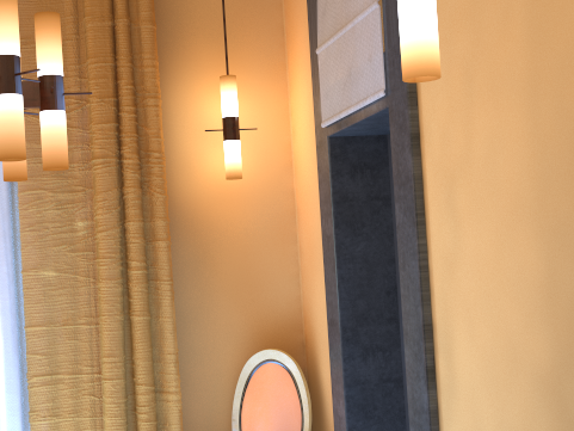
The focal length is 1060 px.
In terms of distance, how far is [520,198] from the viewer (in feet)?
10.3

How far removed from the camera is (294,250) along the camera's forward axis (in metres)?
5.70

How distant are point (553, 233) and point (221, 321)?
9.47 feet

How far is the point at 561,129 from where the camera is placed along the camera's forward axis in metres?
2.89

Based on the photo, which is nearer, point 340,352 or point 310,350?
point 340,352

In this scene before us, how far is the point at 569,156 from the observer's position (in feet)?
9.36

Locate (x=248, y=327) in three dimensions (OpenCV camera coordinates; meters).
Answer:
(-0.20, 0.60, 5.62)

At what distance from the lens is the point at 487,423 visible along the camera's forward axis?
3447 millimetres

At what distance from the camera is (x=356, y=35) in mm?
4409

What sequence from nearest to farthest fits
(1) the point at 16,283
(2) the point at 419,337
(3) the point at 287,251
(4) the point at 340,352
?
(2) the point at 419,337 → (4) the point at 340,352 → (1) the point at 16,283 → (3) the point at 287,251

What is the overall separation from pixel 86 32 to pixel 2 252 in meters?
1.18

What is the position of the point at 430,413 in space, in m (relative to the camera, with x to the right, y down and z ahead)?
(0.52, 0.72, 3.85)

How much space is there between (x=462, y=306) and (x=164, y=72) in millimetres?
2579

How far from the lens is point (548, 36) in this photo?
2.94 metres

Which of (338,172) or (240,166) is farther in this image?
(240,166)

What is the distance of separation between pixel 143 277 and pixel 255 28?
59.0 inches

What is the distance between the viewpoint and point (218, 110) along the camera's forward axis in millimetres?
5652

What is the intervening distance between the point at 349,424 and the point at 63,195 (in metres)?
1.81

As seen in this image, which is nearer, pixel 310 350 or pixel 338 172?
pixel 338 172

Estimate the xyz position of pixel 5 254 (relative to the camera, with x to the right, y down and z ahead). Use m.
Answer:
(-1.40, 0.20, 5.19)

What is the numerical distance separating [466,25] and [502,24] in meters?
0.27

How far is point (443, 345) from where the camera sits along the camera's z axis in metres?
3.79

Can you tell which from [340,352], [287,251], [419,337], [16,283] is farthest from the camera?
[287,251]
